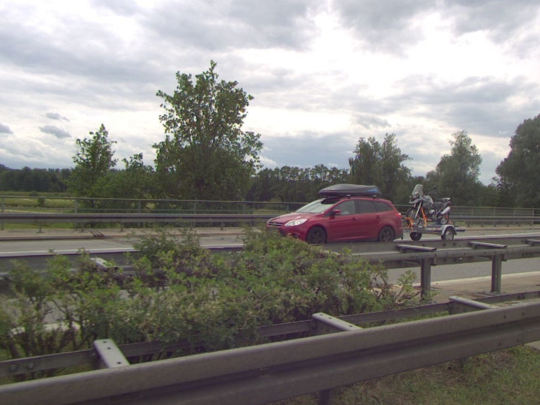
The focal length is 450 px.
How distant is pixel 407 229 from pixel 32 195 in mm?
12708

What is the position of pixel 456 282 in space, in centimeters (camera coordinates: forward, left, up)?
(662, -274, -113)

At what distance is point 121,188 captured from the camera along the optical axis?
1398 inches

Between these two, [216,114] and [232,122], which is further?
[232,122]

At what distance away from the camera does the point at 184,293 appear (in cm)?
279

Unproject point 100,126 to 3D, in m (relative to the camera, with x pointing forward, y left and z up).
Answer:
(52.29, 19.80, 8.54)

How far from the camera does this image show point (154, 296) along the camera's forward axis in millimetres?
2691

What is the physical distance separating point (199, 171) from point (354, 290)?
32149mm

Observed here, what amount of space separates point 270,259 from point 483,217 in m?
26.7

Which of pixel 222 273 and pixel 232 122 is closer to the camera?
pixel 222 273

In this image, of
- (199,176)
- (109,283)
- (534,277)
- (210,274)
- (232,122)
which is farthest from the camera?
(232,122)

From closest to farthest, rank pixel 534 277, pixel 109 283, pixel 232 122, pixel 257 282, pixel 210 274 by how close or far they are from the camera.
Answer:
pixel 109 283, pixel 257 282, pixel 210 274, pixel 534 277, pixel 232 122

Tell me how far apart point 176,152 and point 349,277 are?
109ft

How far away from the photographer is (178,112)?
36665 millimetres

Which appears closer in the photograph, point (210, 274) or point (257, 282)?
point (257, 282)

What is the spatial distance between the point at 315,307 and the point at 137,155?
34088mm

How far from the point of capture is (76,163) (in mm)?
49378

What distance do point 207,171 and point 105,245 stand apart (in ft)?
73.6

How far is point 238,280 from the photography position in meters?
3.07

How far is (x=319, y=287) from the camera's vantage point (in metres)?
3.34

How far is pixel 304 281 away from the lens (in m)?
3.31

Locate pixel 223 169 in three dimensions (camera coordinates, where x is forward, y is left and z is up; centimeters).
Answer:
(3633, 379, 254)

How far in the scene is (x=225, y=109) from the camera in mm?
32831
